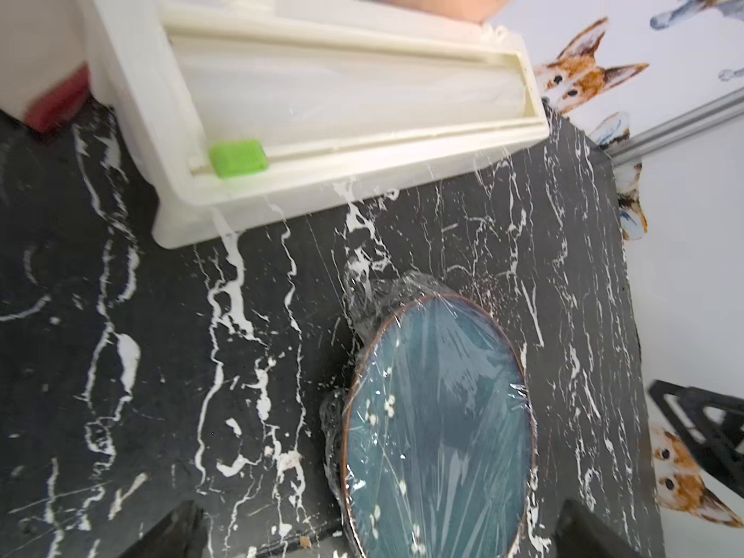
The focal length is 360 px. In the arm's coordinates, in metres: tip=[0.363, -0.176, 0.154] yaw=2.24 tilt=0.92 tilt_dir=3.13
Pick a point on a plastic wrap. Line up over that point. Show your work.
Plastic wrap: at (430, 420)
Going straight down, the gripper lands at: (219, 454)
Error right in the image ≈ 0.147 m
Error up in the image ≈ 0.012 m
Image right, in the arm's axes = (cos(yaw), sin(yaw)) = (cos(2.24), sin(2.24)) = (-0.620, 0.784)
Image up, in the arm's axes = (-sin(yaw), cos(yaw)) = (-0.784, -0.620)
Move = error right · image right + error up · image up = 0.147 · (-0.620, 0.784) + 0.012 · (-0.784, -0.620) = (-0.101, 0.108) m
Goal = tip + move = (0.363, -0.176) + (-0.101, 0.108) = (0.262, -0.068) m
Distance to move = √((-0.101)² + 0.108²) = 0.148 m
Lined up already (within 0.02 m)? 0.148 ≥ 0.02, so no
